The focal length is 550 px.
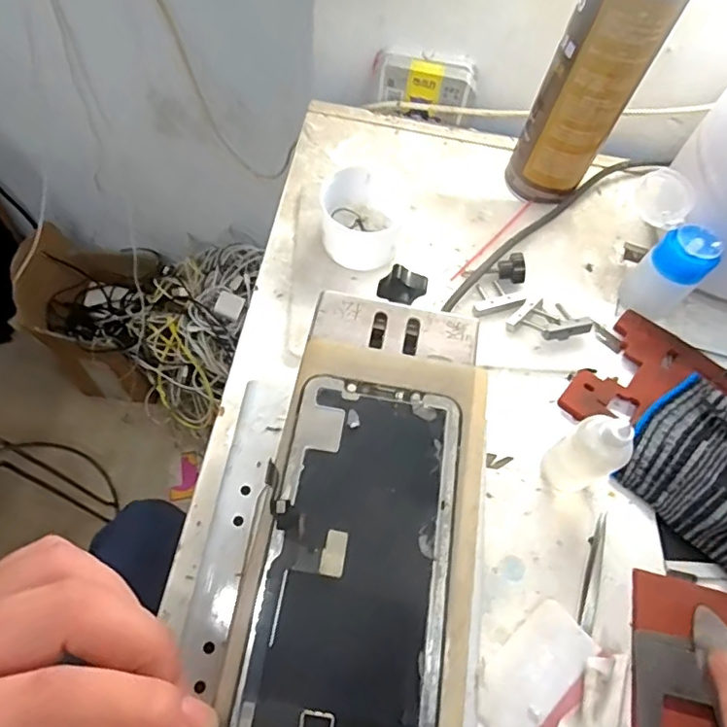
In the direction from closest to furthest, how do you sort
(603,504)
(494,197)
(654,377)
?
(603,504) → (654,377) → (494,197)

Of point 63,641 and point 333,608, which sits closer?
point 63,641

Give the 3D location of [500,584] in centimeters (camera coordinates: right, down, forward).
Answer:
(8.6, 13.9, 34.6)

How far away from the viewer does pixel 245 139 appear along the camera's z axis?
0.818 meters

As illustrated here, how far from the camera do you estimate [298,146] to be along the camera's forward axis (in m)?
0.501

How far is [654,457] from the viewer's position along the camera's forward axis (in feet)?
1.236

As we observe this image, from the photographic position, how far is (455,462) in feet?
0.717

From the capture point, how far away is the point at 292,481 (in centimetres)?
21.0

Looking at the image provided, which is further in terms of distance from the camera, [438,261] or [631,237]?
[631,237]

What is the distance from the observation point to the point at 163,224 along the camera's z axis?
3.402 ft

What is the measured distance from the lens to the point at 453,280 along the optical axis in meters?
0.438

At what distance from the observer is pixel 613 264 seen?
18.58 inches

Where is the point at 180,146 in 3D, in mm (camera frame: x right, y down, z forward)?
(-299, -355, 901)

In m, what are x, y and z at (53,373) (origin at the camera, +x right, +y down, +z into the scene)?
(-0.688, 0.023, 1.226)

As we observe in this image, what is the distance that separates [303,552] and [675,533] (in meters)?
0.288

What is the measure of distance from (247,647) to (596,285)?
1.293 ft

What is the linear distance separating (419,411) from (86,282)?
1.082m

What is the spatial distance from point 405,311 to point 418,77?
1.108ft

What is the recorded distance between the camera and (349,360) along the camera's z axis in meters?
0.238

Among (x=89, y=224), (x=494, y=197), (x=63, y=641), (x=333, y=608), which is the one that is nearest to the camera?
(x=63, y=641)

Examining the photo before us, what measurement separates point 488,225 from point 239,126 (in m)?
0.493

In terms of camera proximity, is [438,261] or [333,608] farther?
[438,261]

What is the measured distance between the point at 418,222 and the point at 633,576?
306 millimetres
